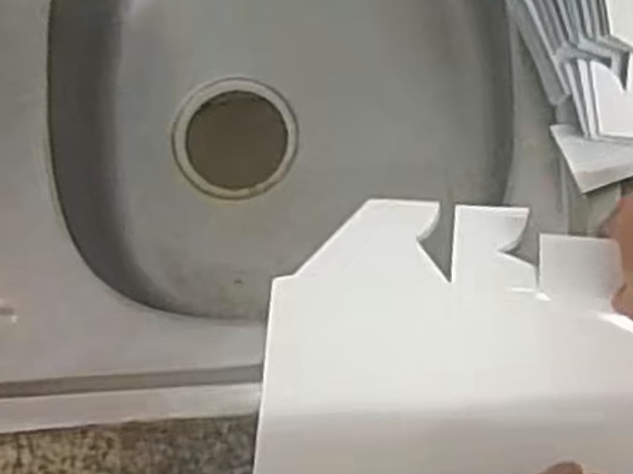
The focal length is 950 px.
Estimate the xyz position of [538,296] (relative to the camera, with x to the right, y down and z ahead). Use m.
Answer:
(0.148, 0.040, 0.624)

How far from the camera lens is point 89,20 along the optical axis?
782 mm

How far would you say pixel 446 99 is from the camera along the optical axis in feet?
2.706

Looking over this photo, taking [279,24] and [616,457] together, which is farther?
[279,24]

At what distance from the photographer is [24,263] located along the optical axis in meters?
0.704

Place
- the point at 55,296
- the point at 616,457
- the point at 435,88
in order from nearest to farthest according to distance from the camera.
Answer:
the point at 616,457 < the point at 55,296 < the point at 435,88

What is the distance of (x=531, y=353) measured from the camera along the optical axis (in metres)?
0.623

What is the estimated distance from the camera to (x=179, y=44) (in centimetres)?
83.2

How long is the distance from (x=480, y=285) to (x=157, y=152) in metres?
0.326

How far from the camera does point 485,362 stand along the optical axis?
63.1 centimetres

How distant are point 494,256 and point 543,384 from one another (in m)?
0.091

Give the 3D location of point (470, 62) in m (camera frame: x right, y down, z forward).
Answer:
(0.133, -0.147, 0.822)

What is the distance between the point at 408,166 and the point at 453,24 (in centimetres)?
12.6

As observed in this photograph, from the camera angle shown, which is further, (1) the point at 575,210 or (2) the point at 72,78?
(2) the point at 72,78

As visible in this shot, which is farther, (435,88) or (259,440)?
(435,88)

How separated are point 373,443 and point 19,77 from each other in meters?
0.371

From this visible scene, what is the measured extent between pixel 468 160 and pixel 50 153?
1.093 ft

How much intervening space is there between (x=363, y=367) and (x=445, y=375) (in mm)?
56

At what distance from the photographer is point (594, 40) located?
1.997ft

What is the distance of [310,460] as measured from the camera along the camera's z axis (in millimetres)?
631

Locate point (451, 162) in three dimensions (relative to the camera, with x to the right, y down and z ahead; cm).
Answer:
(11.5, -6.3, 81.1)

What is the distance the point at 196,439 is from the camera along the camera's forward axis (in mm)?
650

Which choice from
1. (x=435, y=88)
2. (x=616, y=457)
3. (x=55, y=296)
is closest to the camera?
(x=616, y=457)
